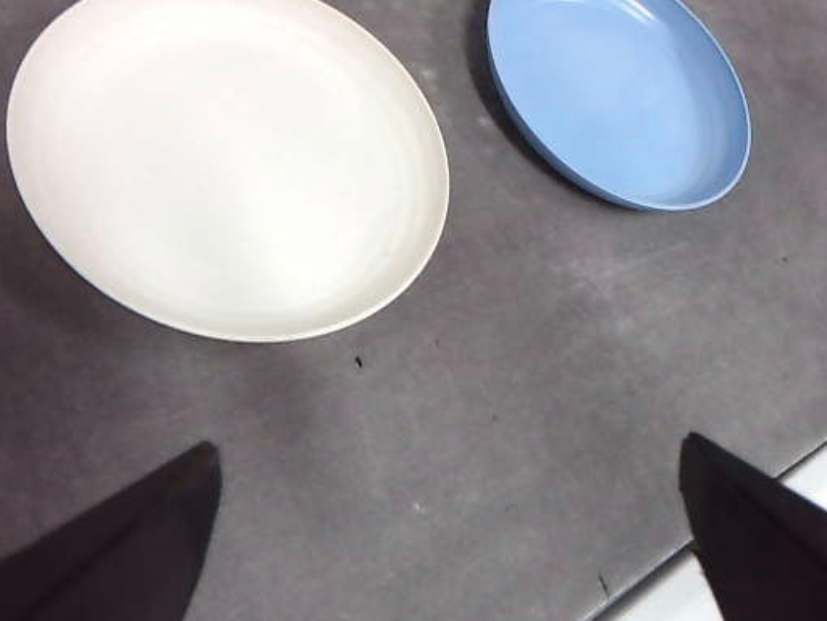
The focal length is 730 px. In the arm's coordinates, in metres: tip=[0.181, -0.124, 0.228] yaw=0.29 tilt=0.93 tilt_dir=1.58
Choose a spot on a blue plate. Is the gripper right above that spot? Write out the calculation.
Blue plate: at (619, 75)
Going straight down, the gripper lands at: (274, 603)
Gap right in the image ≈ 0.194 m
Gap up in the image ≈ 0.340 m
Image right, in the arm's axes = (cos(yaw), sin(yaw)) = (cos(0.29), sin(0.29)) = (0.958, 0.286)
Image up, in the arm's axes = (-sin(yaw), cos(yaw)) = (-0.286, 0.958)
Move = gap right × image right + gap up × image up = 0.194 × (0.958, 0.286) + 0.340 × (-0.286, 0.958) = (0.089, 0.381) m
Target = tip + move = (0.181, -0.124) + (0.089, 0.381) = (0.270, 0.257) m
Distance to move = √(0.089² + 0.381²) = 0.391 m
Lined up (within 0.02 m)? 0.391 ≥ 0.02, so no
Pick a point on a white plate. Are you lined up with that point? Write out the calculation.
White plate: at (226, 154)
Going straight down, the gripper lands at: (274, 603)
Gap right in the image ≈ -0.049 m
Gap up in the image ≈ 0.203 m
Image right, in the arm's axes = (cos(yaw), sin(yaw)) = (cos(0.29), sin(0.29)) = (0.958, 0.286)
Image up, in the arm's axes = (-sin(yaw), cos(yaw)) = (-0.286, 0.958)
Move = gap right × image right + gap up × image up = -0.049 × (0.958, 0.286) + 0.203 × (-0.286, 0.958) = (-0.105, 0.180) m
Target = tip + move = (0.181, -0.124) + (-0.105, 0.180) = (0.076, 0.056) m
Distance to move = √((-0.105)² + 0.180²) = 0.208 m
Lined up (within 0.02 m)? 0.208 ≥ 0.02, so no
